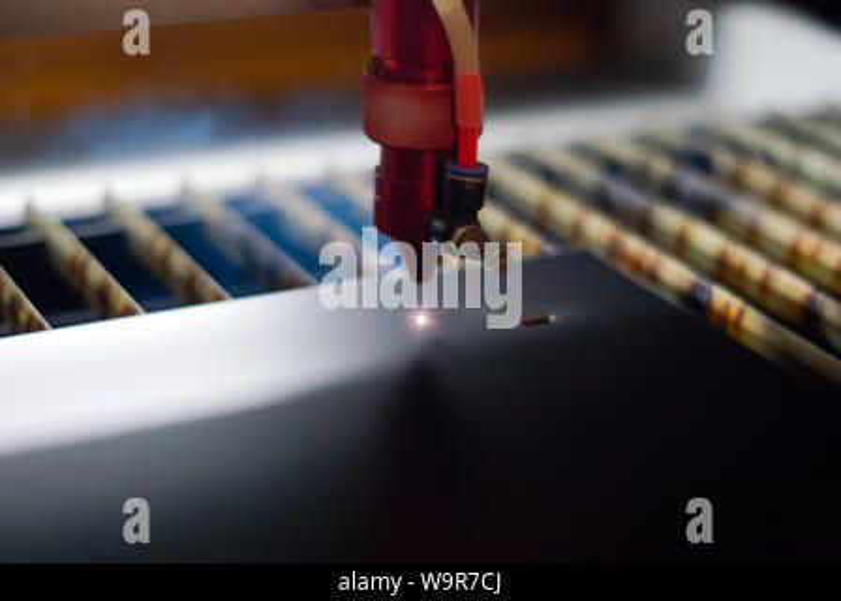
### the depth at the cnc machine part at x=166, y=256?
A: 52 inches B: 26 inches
B

